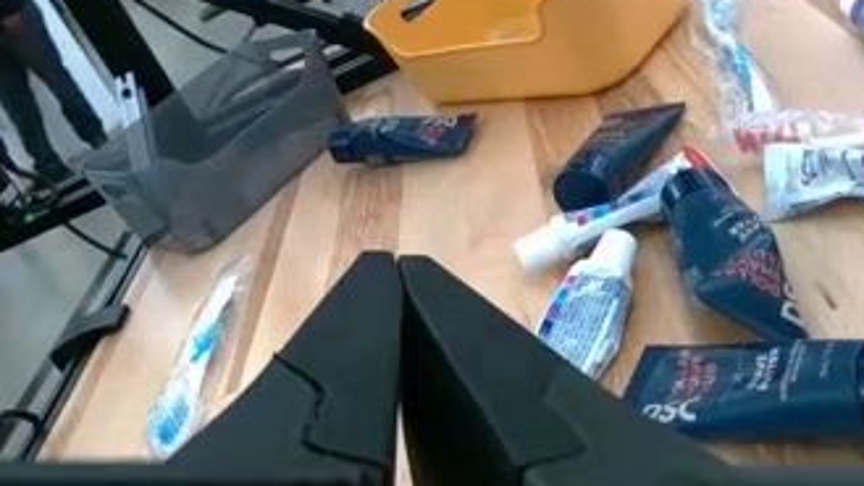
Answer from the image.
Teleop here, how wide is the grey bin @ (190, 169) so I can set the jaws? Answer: approximately 20.0 cm
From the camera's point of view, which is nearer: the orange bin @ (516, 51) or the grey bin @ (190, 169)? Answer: the orange bin
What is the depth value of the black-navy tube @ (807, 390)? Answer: approximately 25.0 cm
